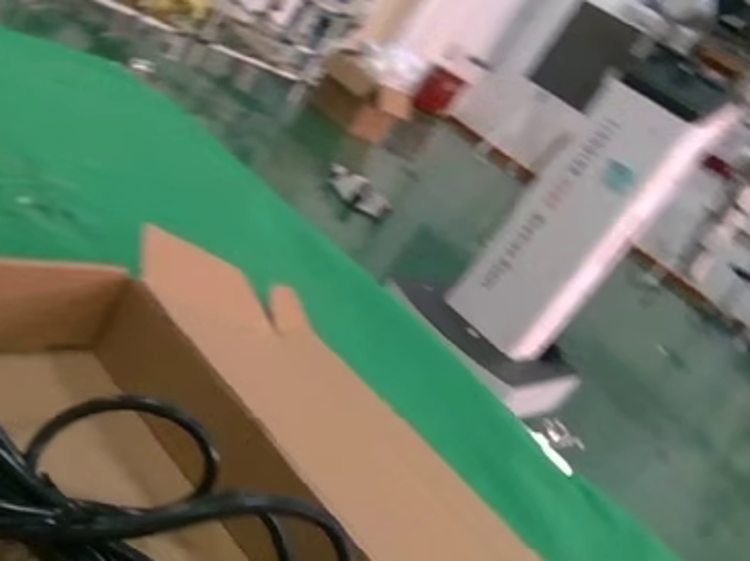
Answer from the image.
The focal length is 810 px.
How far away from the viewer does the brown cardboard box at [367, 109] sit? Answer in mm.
5573
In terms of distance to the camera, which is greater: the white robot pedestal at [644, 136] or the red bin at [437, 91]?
red bin
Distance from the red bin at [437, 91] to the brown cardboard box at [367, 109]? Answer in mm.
1366
